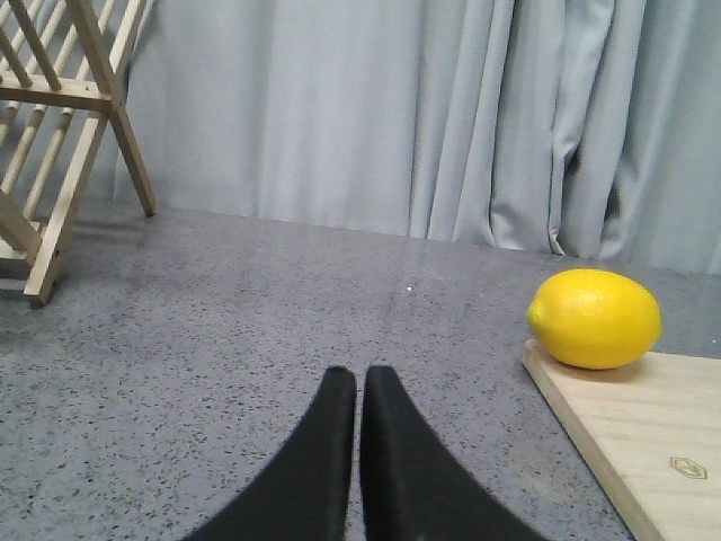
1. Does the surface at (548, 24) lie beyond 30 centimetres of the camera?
yes
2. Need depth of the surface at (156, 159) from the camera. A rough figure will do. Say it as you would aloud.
seventy centimetres
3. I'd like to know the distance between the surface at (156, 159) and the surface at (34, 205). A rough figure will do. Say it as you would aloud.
twenty-six centimetres
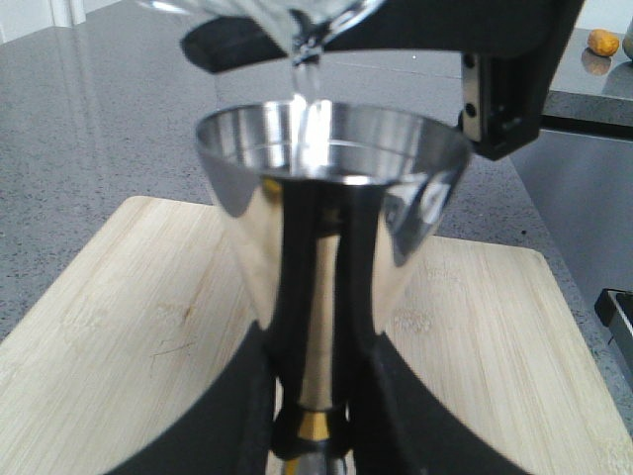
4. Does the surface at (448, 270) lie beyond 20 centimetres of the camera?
yes
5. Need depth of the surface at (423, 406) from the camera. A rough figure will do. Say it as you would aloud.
eight centimetres
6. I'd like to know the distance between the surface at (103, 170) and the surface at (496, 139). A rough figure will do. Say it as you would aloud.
thirty-four centimetres
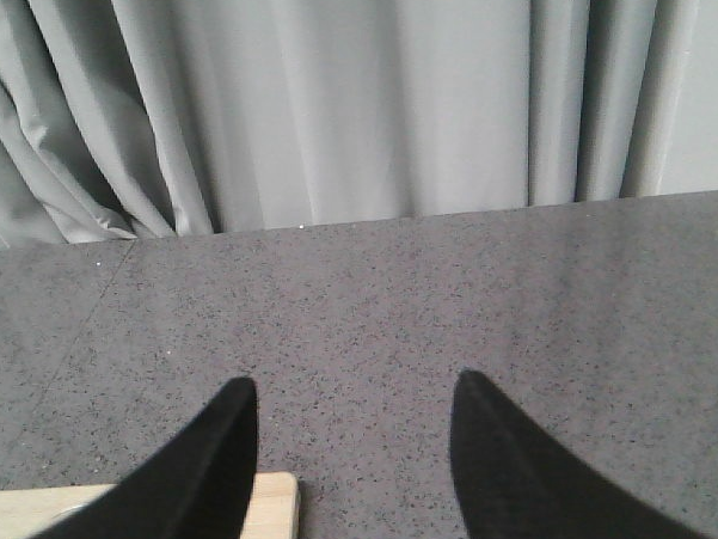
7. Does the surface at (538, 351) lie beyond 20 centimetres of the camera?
yes
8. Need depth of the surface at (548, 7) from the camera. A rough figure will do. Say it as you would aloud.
fifty-two centimetres
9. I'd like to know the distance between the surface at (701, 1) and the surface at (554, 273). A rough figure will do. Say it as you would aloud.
twenty-seven centimetres
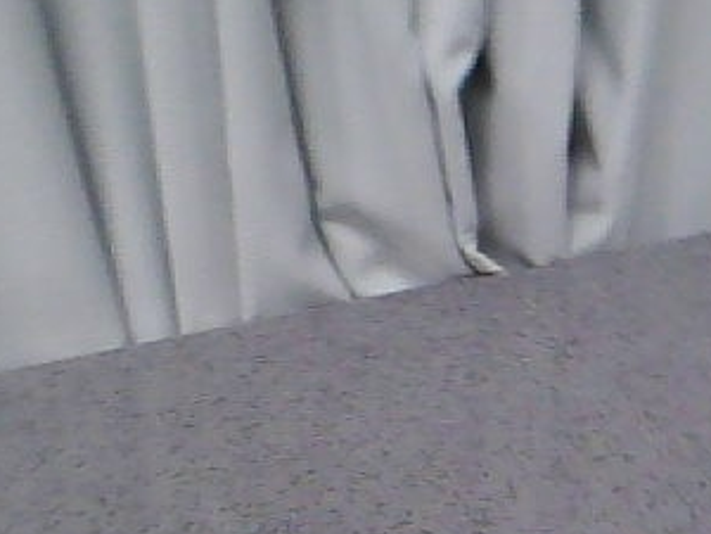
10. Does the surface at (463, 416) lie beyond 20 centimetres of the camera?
yes
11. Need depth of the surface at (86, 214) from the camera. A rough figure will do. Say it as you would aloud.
sixty centimetres
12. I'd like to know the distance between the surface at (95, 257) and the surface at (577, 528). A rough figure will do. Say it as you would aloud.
twenty-eight centimetres
